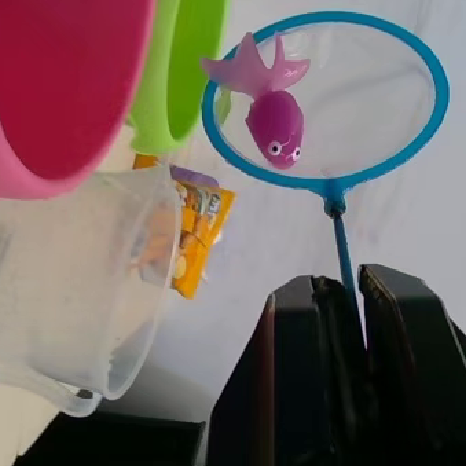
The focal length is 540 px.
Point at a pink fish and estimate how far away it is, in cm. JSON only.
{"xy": [272, 107], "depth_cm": 15.2}
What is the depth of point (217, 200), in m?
0.603
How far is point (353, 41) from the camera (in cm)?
17.5
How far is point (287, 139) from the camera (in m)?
0.156
